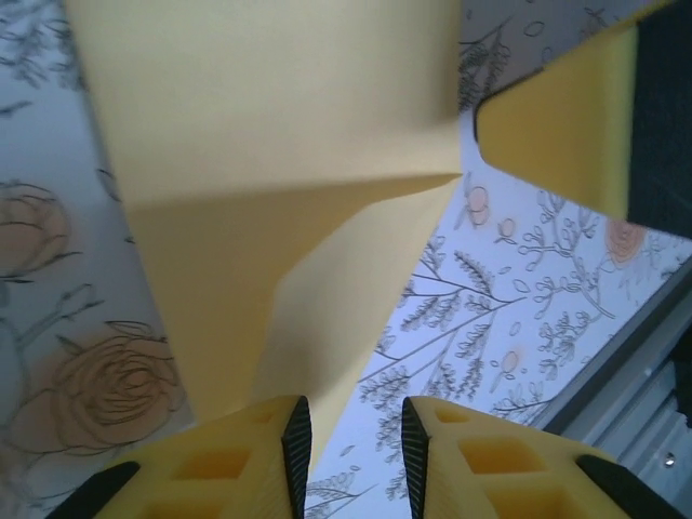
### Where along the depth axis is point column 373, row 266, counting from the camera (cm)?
12.2

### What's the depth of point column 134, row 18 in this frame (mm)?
84

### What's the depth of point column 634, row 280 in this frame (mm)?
216

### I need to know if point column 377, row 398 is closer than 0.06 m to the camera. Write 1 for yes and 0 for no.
0

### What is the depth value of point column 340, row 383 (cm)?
12.5

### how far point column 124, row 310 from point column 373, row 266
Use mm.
65

